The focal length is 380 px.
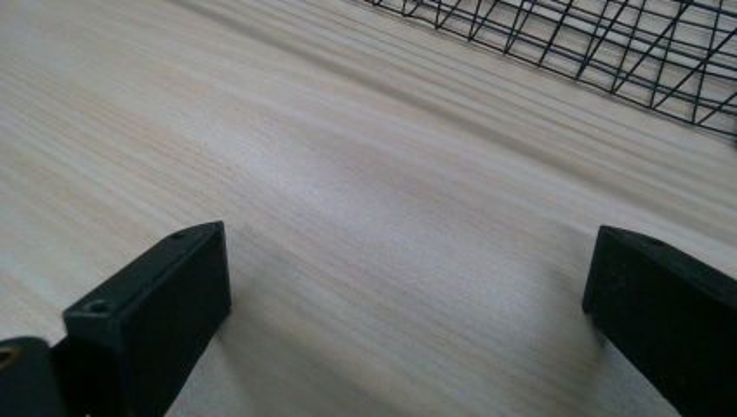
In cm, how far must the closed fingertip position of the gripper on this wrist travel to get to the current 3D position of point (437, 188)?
1.9

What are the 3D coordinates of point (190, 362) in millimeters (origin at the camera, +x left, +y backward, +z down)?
(33, -70, 28)

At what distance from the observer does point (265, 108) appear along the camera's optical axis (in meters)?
0.13

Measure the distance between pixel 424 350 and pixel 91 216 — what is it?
0.10 metres

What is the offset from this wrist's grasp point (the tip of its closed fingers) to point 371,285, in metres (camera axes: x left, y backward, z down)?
(0.008, 0.010, 0.012)

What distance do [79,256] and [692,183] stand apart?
0.602 ft

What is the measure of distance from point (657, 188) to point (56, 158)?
0.19m

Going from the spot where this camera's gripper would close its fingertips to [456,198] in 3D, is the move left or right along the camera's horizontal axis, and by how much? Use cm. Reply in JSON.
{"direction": "right", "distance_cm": 1.8}

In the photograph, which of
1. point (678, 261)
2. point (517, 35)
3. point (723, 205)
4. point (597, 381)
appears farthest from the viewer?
point (517, 35)

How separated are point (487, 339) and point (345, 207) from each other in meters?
0.05

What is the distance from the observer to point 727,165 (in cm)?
11.9

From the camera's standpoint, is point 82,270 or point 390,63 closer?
point 82,270

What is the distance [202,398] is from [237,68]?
0.354ft

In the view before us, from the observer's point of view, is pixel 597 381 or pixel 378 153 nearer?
pixel 597 381

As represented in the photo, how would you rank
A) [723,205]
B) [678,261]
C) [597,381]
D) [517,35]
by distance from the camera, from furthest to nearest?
1. [517,35]
2. [723,205]
3. [597,381]
4. [678,261]

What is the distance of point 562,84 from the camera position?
0.441 ft

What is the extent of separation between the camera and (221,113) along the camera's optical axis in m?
0.13

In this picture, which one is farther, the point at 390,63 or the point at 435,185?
the point at 390,63

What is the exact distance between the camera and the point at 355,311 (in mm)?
99

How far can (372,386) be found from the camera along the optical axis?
91 mm

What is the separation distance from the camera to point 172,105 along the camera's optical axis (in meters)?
0.13

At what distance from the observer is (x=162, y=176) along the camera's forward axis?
4.61 inches

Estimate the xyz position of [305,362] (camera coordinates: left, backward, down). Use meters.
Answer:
(0.015, -0.093, 0.038)

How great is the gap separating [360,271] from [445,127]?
0.06m

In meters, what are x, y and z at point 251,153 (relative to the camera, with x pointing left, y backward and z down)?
(0.037, -0.121, -0.018)

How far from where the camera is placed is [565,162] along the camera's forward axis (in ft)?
0.39

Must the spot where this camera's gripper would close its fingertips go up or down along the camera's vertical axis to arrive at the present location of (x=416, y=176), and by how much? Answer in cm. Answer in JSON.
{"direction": "up", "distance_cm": 1.9}
